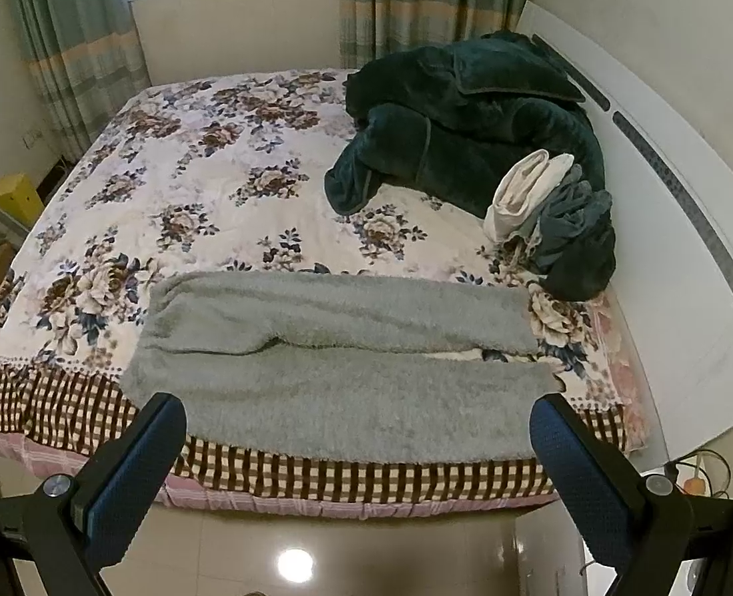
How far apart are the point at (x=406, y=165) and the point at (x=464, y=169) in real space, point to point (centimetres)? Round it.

16 centimetres

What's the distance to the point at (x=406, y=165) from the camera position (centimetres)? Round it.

108 centimetres

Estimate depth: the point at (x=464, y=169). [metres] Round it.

1.07 metres

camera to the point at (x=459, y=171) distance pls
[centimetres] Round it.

107 centimetres

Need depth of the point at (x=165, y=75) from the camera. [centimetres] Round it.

183 centimetres

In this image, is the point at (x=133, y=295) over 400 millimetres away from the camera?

yep

